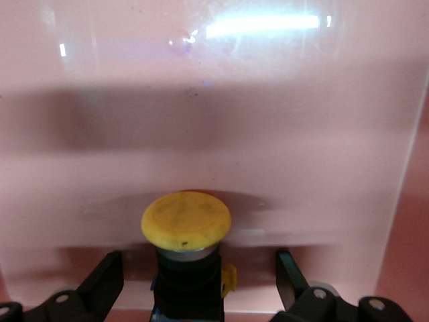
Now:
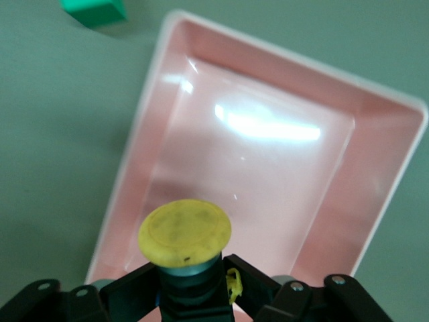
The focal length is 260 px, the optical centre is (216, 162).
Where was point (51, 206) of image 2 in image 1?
out of view
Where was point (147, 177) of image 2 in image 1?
out of view
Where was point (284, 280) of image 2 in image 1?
on the gripper
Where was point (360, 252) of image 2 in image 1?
out of view
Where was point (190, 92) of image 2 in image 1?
out of view
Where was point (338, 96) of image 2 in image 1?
out of view
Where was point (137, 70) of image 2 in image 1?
out of view
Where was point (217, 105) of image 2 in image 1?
out of view
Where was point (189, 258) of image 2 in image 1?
moved
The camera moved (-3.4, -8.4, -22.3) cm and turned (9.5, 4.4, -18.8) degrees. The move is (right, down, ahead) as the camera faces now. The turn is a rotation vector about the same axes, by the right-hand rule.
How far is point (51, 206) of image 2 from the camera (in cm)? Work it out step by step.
In image 1: out of view, so can't triangulate
Estimated depth ≈ 34.4 cm
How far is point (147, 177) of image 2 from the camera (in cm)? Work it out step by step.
In image 1: out of view, so can't triangulate
Estimated depth ≈ 32.4 cm
